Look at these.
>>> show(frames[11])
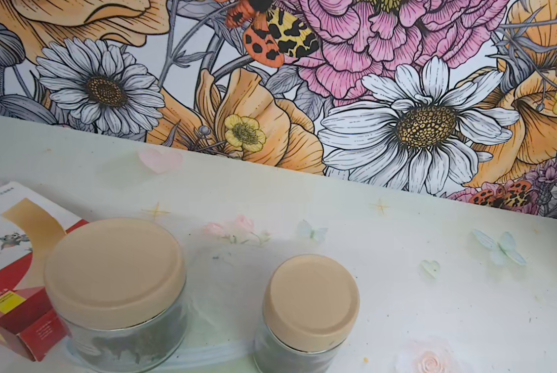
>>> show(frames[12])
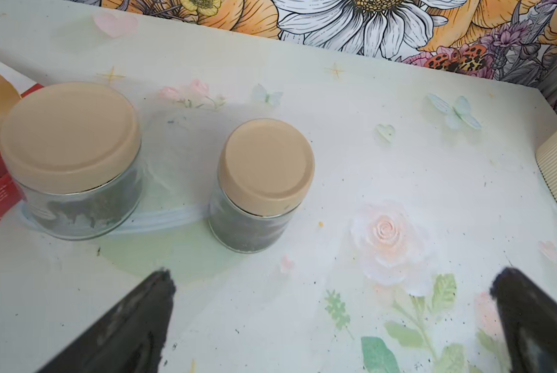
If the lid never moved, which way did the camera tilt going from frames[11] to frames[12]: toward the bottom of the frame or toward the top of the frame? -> toward the bottom of the frame
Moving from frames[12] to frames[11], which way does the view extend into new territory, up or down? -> up
